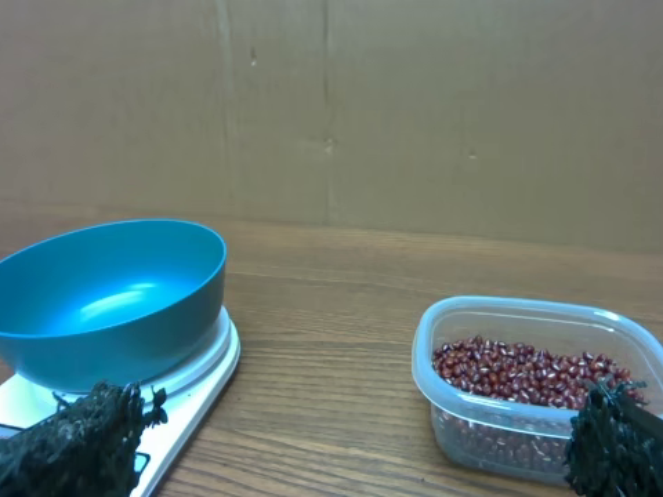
> my fingertips and the blue bowl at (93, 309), less than 200 mm apart?
(a) Yes
(b) No
b
> How far does the scale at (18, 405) sit to either side of the jaws?
(a) right by 240 mm
(b) left by 240 mm
b
> The scale: how far in front of the fingers, along the direction the hand points?
(a) 84 mm
(b) 160 mm
(c) 303 mm
(d) 575 mm
b
